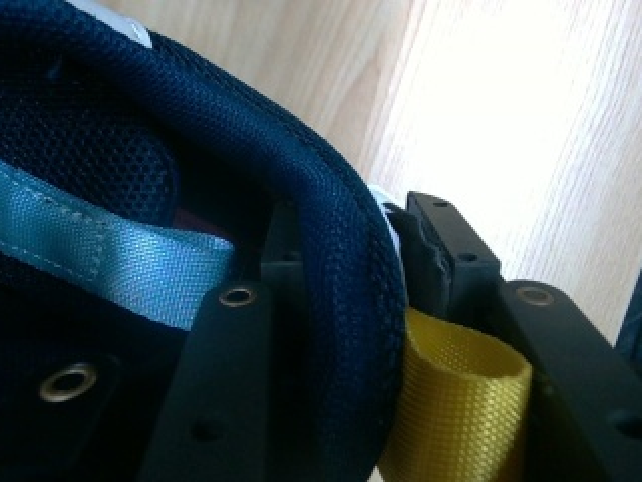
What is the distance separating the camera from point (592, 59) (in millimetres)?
161

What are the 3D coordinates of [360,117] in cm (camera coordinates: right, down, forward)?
(1.5, -4.6, 16.3)

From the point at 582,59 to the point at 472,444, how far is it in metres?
0.161

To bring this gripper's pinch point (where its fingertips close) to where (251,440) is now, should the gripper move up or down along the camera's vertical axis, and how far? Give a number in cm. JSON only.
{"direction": "down", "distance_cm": 1.6}

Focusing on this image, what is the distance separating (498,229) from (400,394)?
4.45 inches

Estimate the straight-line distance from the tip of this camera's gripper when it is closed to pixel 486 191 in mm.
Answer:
75

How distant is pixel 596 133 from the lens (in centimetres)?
16.2

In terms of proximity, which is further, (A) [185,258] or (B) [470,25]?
(B) [470,25]

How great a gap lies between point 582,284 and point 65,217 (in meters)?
0.172

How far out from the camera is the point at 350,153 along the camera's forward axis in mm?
163

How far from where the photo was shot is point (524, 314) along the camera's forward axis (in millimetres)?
71

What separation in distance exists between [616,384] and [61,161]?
111 mm

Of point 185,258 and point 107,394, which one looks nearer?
point 107,394

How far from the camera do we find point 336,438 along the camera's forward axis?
0.068 meters

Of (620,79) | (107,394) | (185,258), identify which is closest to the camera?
(107,394)

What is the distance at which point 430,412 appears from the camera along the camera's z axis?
0.062 m

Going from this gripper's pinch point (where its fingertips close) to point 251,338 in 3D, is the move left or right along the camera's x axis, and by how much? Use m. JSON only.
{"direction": "left", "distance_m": 0.024}

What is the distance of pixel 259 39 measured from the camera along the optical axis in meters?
0.162

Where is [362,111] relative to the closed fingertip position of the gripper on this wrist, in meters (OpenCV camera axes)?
(0.002, -0.055, 0.050)

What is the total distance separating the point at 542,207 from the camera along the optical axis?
162mm

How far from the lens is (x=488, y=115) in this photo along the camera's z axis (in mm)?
162

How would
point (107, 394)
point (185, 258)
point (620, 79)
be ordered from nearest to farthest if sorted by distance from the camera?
point (107, 394) < point (185, 258) < point (620, 79)

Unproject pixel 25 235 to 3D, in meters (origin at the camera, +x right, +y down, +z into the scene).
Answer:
(-0.067, -0.001, 0.100)

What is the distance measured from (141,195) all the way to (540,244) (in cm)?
14.0

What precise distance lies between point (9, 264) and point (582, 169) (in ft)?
0.607

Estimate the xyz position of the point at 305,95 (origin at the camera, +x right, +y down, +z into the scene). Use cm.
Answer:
(-0.6, -5.5, 16.3)
